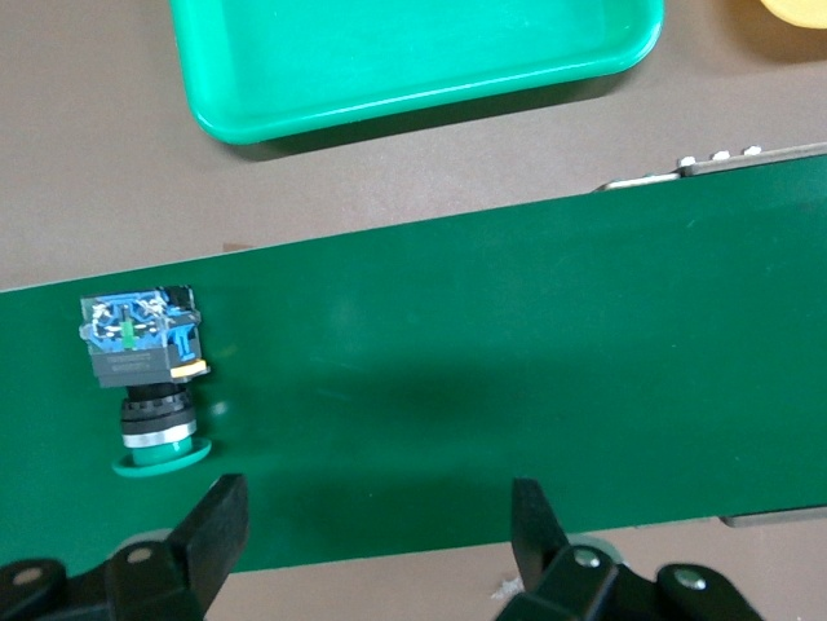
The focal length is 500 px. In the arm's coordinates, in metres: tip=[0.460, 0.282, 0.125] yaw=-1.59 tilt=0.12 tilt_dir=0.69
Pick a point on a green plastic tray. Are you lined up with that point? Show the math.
Green plastic tray: pixel (274, 67)
Where the gripper would land: (402, 440)
Offset right in the picture ≈ -0.078 m
Offset up in the picture ≈ 0.201 m
Picture right, in the arm's axes = (cos(yaw), sin(yaw)) = (cos(-1.59), sin(-1.59)) = (-0.019, -1.000)
Picture up, in the arm's axes = (-sin(yaw), cos(yaw)) = (1.000, -0.019)
Move = offset right × picture right + offset up × picture up = -0.078 × (-0.019, -1.000) + 0.201 × (1.000, -0.019) = (0.202, 0.074) m
Goal = tip + move = (0.460, 0.282) + (0.202, 0.074) = (0.662, 0.356) m
Distance to move = √(0.202² + 0.074²) = 0.215 m
Lined up (within 0.02 m)? 0.215 ≥ 0.02, so no
